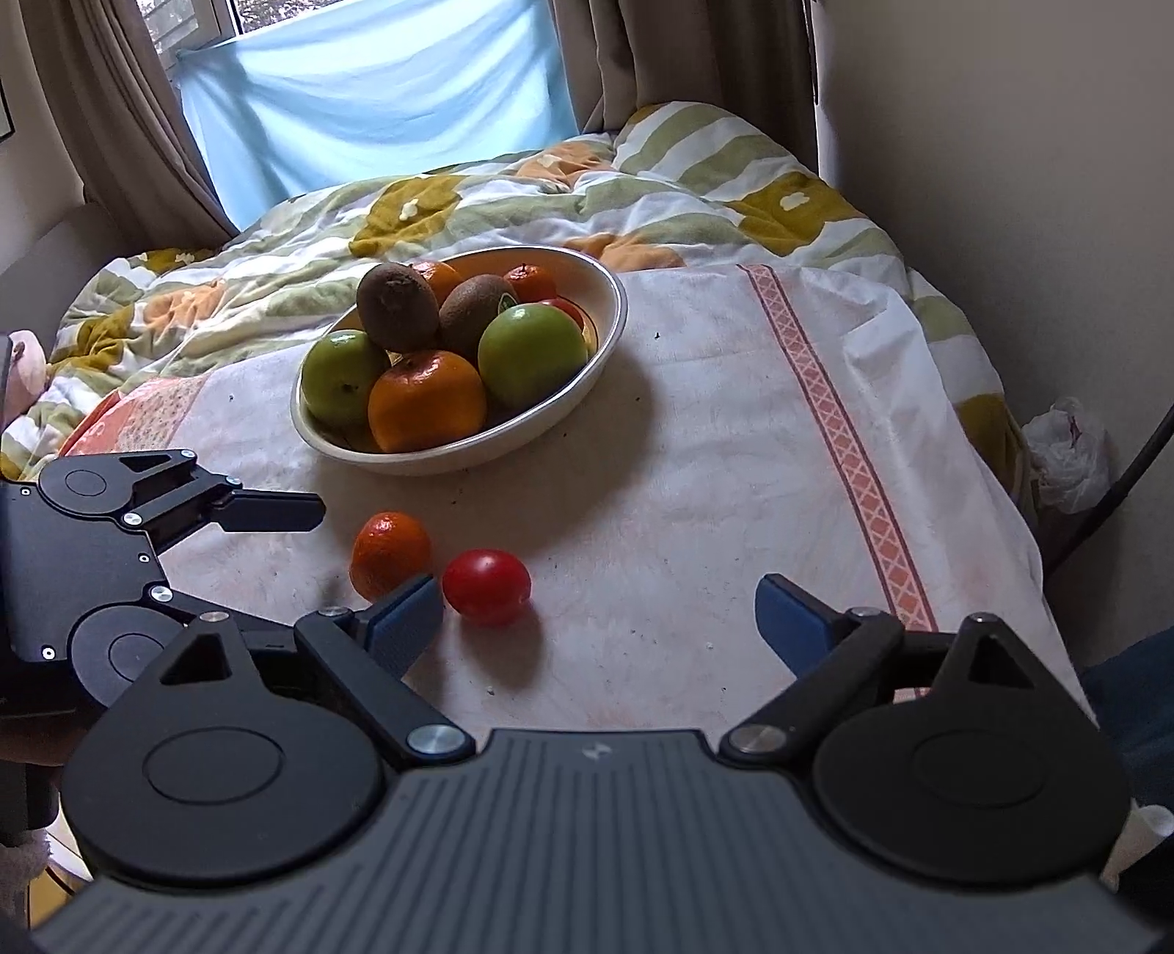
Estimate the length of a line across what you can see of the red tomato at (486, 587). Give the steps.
Physical span ≈ 2.9 cm
Edge pixels: (483, 627), (489, 549)
Span in pixels = sqrt((489 - 483)^2 + (627 - 549)^2) = 78 px
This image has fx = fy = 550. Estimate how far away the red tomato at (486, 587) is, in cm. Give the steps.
Distance = focal length * physical span / span in pixels = 550 * 2.9 / 78 = 20.4 cm
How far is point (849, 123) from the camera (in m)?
0.952
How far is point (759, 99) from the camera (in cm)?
109.3
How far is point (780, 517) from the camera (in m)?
0.216
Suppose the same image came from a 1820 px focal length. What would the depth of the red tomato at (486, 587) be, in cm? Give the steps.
Distance = focal length * physical span / span in pixels = 1820 * 2.9 / 78 = 67.7 cm
